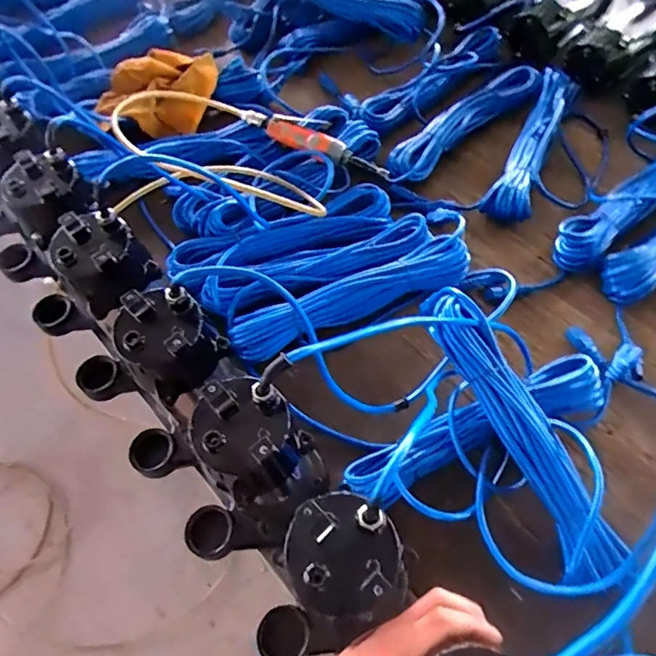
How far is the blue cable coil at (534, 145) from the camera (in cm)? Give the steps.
Opposite edges: (568, 76), (499, 220)
Actual size ≈ 26.6 cm
Apparent size = √((568 - 499)² + (220 - 76)²) = 160 px
Focal length ≈ 520 px
Depth = focal length · actual size / apparent size = 520 · 26.6 / 160 = 86.5 cm
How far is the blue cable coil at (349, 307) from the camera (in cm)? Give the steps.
Opposite edges: (234, 348), (468, 251)
Actual size ≈ 35.3 cm
Apparent size = √((468 - 234)² + (348 - 251)²) = 253 px
Depth = focal length · actual size / apparent size = 520 · 35.3 / 253 = 72.6 cm
